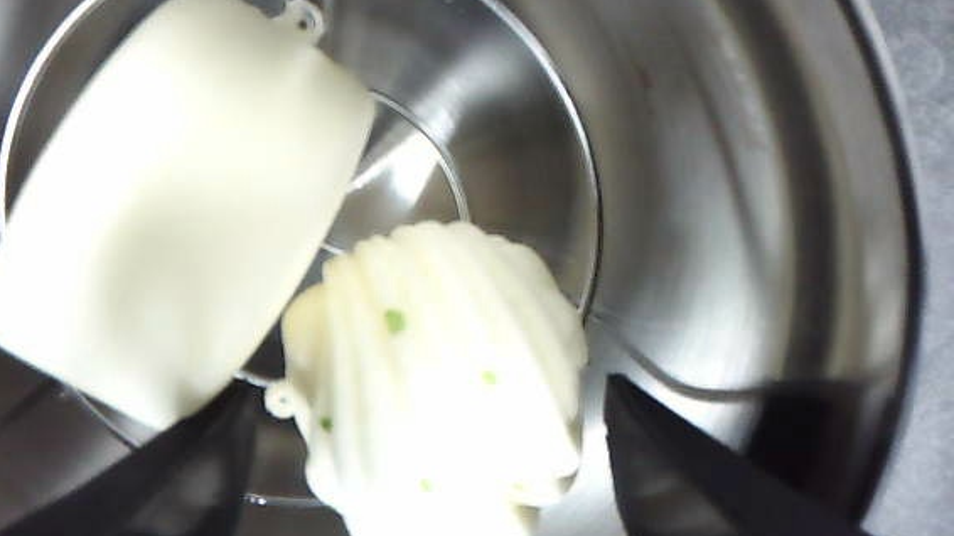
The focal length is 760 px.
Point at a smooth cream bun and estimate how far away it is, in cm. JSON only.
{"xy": [171, 248], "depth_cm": 10.0}
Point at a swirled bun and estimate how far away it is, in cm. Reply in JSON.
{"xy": [442, 391], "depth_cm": 11.4}
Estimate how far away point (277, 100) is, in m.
0.106
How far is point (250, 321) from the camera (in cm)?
10.7
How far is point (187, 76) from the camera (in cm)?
10.0
